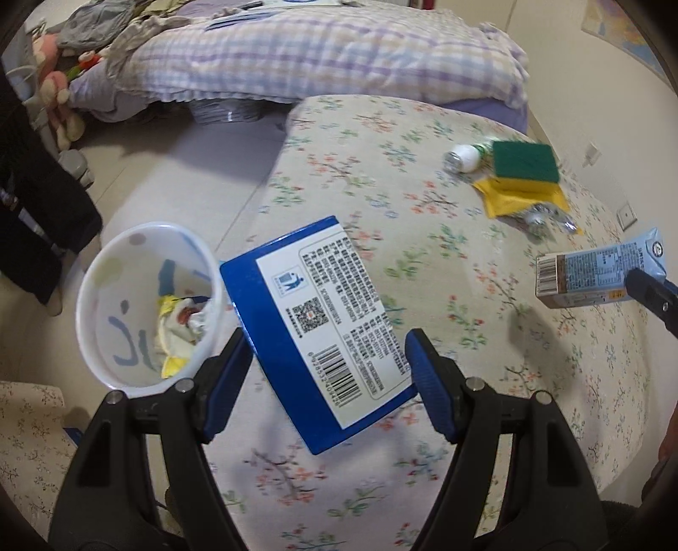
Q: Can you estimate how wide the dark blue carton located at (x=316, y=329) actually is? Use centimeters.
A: Roughly 5.6 cm.
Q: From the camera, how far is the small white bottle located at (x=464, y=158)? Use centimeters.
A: Maybe 25.6 cm.
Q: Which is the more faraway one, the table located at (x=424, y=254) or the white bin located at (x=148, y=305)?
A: The white bin is farther.
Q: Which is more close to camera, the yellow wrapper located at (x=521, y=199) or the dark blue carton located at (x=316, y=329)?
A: The dark blue carton is closer.
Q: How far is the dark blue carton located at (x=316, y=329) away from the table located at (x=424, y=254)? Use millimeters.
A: 158 mm
